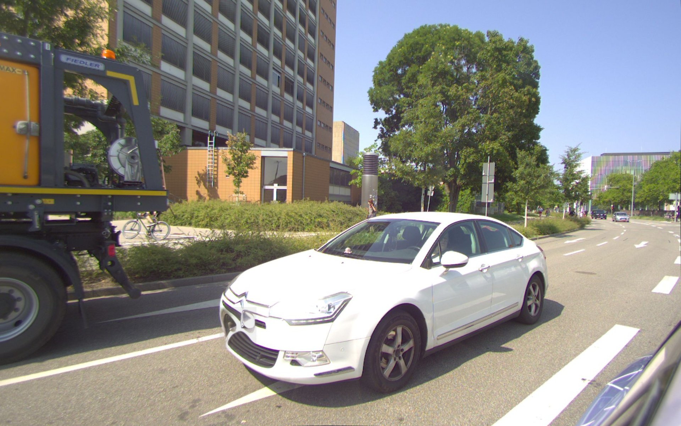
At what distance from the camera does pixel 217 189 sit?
26.7 meters

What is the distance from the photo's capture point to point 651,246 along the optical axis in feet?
50.3

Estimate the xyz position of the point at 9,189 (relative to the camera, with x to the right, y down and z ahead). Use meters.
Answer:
(-3.12, -0.18, 3.37)

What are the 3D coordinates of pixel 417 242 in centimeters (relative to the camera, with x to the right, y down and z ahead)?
(86, 34, 368)

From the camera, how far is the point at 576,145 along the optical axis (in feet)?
97.1

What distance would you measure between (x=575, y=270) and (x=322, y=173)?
2226 cm

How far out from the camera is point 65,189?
3.62 metres

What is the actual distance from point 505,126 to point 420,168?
2044 centimetres

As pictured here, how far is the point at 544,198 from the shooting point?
208ft

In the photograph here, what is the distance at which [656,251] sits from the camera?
44.3ft

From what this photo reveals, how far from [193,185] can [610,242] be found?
26.7 m

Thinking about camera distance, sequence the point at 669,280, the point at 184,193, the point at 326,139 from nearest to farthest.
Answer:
the point at 669,280, the point at 184,193, the point at 326,139

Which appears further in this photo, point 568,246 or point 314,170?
point 314,170

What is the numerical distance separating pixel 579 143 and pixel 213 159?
97.2 ft

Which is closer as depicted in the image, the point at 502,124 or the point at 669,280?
the point at 669,280

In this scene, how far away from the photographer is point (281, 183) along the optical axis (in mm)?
29164

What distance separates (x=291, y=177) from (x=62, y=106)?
1991 centimetres

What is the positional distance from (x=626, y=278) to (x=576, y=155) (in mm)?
26149

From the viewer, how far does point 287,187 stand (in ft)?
82.9

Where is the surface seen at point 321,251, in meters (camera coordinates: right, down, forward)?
(-0.18, 0.51, 4.34)

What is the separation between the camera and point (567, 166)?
29.4 meters

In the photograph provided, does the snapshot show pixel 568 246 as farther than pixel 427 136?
Yes

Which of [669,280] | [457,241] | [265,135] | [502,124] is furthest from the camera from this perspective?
[265,135]
